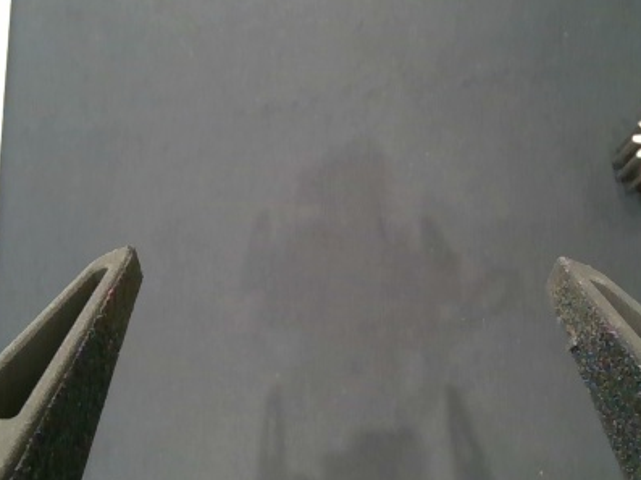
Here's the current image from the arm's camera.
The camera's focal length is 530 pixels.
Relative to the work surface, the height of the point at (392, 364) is 0.0 inches.
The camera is 13.1 inches above the work surface.
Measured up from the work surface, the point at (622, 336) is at 9.0 inches.
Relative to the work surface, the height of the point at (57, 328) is 9.6 inches.
